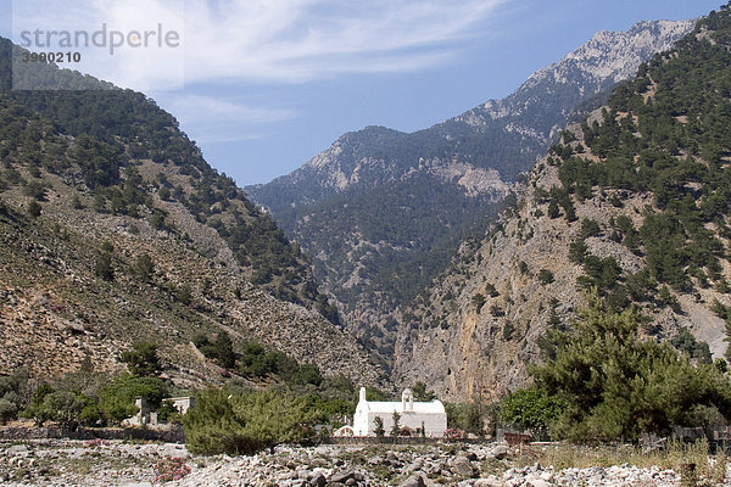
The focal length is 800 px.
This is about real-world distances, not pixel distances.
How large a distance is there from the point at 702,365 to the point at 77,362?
44065 mm

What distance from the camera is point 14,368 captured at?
52.8 m

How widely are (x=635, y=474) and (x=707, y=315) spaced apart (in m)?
61.5

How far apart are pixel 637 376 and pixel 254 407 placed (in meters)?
15.8

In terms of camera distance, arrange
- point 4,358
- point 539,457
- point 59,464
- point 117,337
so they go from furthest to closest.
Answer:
point 117,337 → point 4,358 → point 59,464 → point 539,457

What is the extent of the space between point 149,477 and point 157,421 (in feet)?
65.2

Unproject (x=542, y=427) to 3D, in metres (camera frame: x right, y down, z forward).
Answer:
(12.46, 12.98, 55.94)

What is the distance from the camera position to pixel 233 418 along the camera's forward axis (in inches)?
1321

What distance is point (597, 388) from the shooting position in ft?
103

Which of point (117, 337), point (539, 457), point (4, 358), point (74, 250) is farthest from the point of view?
point (74, 250)

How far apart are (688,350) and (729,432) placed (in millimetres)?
39789

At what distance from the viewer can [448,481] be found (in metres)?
25.5

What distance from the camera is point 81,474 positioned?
3216 cm

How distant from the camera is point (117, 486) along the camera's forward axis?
30.3 metres

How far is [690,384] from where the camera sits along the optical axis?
90.9 feet

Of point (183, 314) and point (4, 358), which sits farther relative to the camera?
point (183, 314)

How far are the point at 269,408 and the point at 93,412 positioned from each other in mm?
16190

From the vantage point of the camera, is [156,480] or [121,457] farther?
[121,457]

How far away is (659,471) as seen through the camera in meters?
21.0

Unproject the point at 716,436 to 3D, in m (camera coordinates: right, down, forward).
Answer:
(14.79, 8.12, 33.47)

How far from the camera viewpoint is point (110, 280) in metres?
76.2

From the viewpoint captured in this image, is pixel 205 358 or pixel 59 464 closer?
pixel 59 464

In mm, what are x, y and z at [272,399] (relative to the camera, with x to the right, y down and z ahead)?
(-4115, 6911, 35125)
